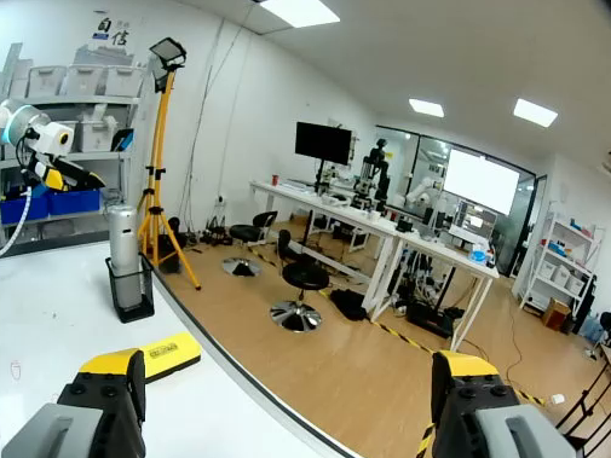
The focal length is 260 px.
Given the spot at (171,266) and the spot at (299,73), the farther one from the lens is the spot at (299,73).
Along the camera's viewing axis, the spot at (425,300) is 2.37 m out.
Seen from the camera, the spot at (422,361) lies at a depth of 1.49 m.
From the lens, the spot at (91,111) is about 1.15 m away.
The spot at (493,283) sits 3.55 m from the camera.
The distance between the lens and the spot at (224,148) is 2.76 m.
The real-world distance between the spot at (299,73) and the spot at (425,300) is approximately 3.43 m.
